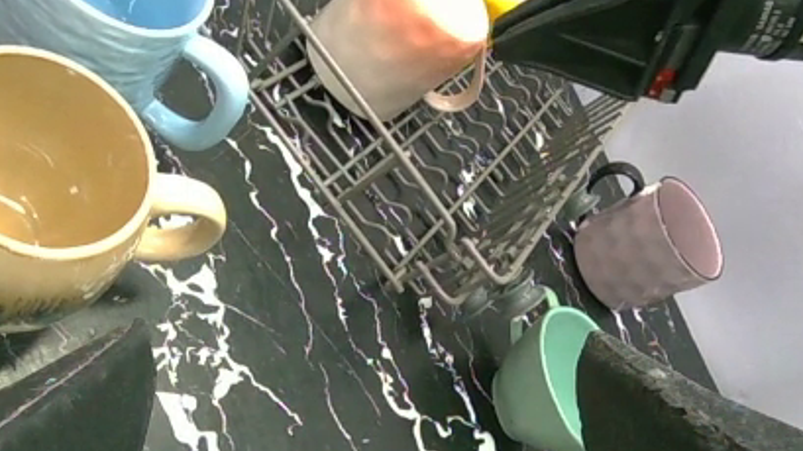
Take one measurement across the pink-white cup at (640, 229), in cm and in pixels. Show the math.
Physical size: about 11.0 cm
Edge pixels: (575, 255), (703, 206)
Size in pixels = sqrt((703 - 575)^2 + (255 - 206)^2) = 137 px
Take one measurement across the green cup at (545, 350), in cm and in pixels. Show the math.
Physical size: about 10.1 cm
Edge pixels: (538, 447), (550, 290)
Size in pixels = sqrt((550 - 538)^2 + (447 - 290)^2) = 157 px
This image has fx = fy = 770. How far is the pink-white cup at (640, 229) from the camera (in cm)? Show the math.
Distance = focal length * physical size / size in pixels = 770 * 11.0 / 137 = 61.8 cm
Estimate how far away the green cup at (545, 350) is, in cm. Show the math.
Distance = focal length * physical size / size in pixels = 770 * 10.1 / 157 = 49.5 cm
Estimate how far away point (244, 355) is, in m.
0.394
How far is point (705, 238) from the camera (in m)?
0.613
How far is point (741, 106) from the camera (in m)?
0.698
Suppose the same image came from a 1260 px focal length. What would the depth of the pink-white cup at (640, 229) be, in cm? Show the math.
Distance = focal length * physical size / size in pixels = 1260 * 11.0 / 137 = 101.2 cm
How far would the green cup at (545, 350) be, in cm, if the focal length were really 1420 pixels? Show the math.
Distance = focal length * physical size / size in pixels = 1420 * 10.1 / 157 = 91.4 cm
